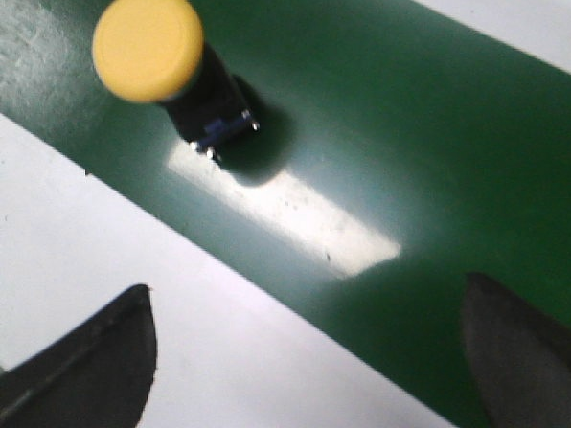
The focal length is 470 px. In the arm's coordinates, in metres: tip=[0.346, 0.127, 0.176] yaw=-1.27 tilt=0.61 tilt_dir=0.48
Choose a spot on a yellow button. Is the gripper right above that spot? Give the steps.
Yellow button: pixel (148, 45)
Spot straight below the gripper: (341, 309)
Gap right in the picture ~ -0.047 m
Gap up in the picture ~ 0.076 m
Picture right, in the arm's axes = (cos(yaw), sin(yaw)) = (cos(-1.27), sin(-1.27)) = (0.296, -0.955)
Picture up, in the arm's axes = (-sin(yaw), cos(yaw)) = (0.955, 0.296)
Move = gap right * picture right + gap up * picture up = -0.047 * (0.296, -0.955) + 0.076 * (0.955, 0.296) = (0.059, 0.067) m
New position = tip + move = (0.346, 0.127) + (0.059, 0.067) = (0.405, 0.194) m
Length of the move = sqrt(0.059**2 + 0.067**2) = 0.089 m
Lined up (within 0.02 m)? 0.089 >= 0.02, so no
